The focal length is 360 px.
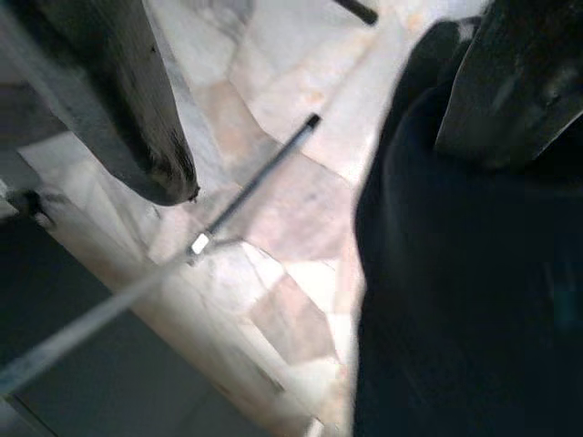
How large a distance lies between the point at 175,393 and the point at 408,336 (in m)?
0.932

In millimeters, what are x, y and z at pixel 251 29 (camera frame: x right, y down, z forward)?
(-80, -389, 731)

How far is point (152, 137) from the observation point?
70 millimetres

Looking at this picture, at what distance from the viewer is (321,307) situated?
95.7 cm

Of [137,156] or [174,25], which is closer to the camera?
[137,156]

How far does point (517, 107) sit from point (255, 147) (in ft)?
2.608

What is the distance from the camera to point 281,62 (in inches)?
29.08

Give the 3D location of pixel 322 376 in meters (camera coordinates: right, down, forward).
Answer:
(0.093, 0.459, 1.060)

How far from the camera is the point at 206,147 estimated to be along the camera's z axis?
884 mm

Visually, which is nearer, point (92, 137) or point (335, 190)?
point (92, 137)

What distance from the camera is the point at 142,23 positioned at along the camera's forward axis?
2.61 inches

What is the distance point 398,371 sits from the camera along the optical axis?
9.1 cm

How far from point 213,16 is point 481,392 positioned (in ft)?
2.750

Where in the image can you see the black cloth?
(456,272)

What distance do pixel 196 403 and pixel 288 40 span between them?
862 millimetres

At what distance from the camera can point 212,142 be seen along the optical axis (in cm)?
87.3

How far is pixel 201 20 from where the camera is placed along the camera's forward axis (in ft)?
2.487

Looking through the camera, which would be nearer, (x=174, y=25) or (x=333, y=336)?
(x=174, y=25)
